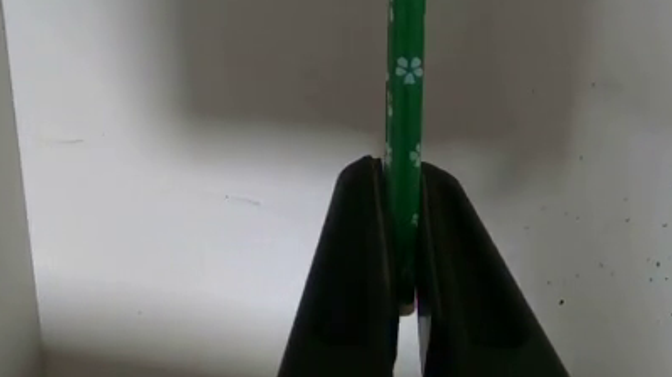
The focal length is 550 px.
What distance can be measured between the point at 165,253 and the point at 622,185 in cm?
12.8

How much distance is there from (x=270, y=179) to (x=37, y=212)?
69mm

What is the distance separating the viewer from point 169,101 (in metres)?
0.15

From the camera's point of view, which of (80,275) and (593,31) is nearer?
(593,31)

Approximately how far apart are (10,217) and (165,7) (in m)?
0.07

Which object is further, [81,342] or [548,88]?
[81,342]

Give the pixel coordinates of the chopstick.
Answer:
(408, 78)

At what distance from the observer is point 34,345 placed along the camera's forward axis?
0.17 metres

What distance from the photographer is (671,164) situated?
0.13m

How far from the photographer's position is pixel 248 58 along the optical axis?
13.8 centimetres

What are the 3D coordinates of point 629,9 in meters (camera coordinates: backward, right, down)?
(-0.120, 0.065, -0.040)

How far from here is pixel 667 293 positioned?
5.93 inches

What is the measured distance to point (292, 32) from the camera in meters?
0.13

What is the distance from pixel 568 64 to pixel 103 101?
11.7 cm

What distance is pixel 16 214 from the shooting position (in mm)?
157

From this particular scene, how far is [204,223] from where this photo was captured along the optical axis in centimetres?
16.1

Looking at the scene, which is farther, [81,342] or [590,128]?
[81,342]

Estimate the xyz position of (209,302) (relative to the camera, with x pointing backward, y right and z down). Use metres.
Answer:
(-0.173, -0.039, 0.035)
